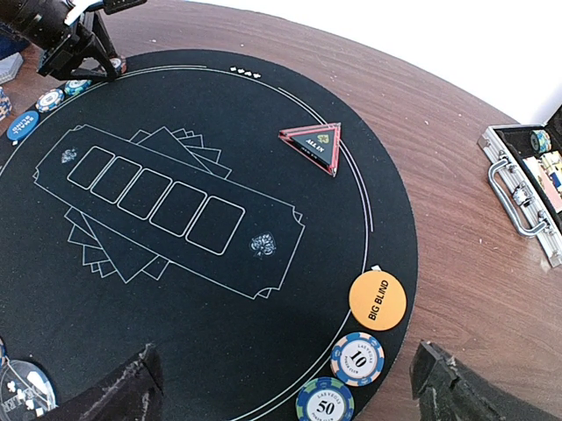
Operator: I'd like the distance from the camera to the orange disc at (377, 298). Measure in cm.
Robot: I'd estimate 21.6 cm.
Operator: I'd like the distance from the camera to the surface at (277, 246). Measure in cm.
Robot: I'd estimate 23.2 cm.
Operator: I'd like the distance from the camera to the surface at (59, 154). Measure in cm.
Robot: I'd estimate 24.5 cm.
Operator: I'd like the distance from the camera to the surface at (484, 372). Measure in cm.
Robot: I'd estimate 19.5 cm.
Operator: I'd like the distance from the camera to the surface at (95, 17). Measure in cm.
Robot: I'd estimate 25.4 cm.
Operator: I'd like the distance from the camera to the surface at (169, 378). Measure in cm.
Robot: I'd estimate 16.9 cm.
